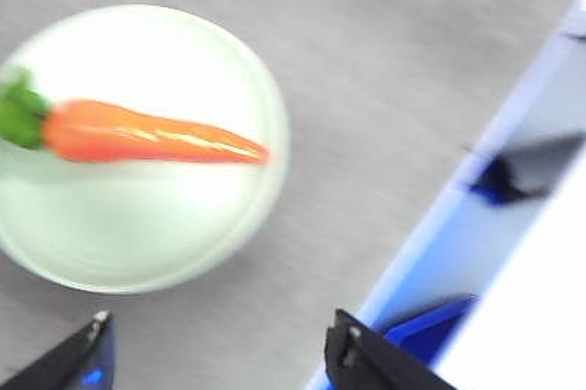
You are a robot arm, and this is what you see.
Prompt: Which side of the frame should the arm head for if it wants to touch the green plate at pixel 122,228: right or left?
Response: Left

Prompt: After spinning the image a half circle, would the carrot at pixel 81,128 lie right or left of centre?
Response: Right

